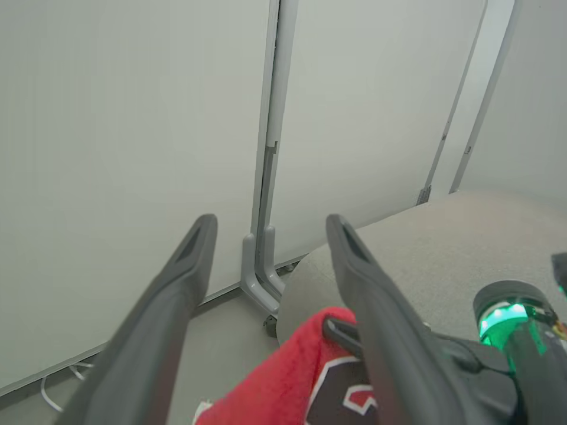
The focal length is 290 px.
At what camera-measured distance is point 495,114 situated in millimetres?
1254

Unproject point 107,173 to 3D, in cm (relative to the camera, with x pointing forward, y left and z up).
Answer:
(50.8, 31.6, 7.1)

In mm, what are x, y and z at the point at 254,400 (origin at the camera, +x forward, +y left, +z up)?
(143, 14, -93)

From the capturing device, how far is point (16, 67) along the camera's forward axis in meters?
0.371

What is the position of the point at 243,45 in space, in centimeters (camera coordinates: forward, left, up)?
(58.3, 8.2, 34.8)

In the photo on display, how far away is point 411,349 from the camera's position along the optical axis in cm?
5.7

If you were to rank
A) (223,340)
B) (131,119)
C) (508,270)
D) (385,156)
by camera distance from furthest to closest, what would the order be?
(385,156) → (223,340) → (508,270) → (131,119)

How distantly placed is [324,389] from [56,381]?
2.541ft

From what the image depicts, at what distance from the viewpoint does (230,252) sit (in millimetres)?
801

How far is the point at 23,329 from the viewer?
0.512 metres

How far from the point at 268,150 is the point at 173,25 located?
35.0 centimetres

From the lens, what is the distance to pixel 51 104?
1.360ft

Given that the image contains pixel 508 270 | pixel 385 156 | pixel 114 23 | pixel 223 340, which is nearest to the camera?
pixel 114 23

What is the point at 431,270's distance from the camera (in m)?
0.537

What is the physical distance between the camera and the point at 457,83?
1292 millimetres

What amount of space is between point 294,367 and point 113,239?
0.541 metres

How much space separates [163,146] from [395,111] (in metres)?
0.852

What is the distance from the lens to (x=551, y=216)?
0.867 m

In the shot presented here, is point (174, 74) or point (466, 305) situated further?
point (174, 74)

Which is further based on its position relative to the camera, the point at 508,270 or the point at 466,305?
the point at 508,270

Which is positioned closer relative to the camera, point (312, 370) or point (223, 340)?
point (312, 370)

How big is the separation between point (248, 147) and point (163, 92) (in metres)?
0.237

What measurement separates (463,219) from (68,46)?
919 mm
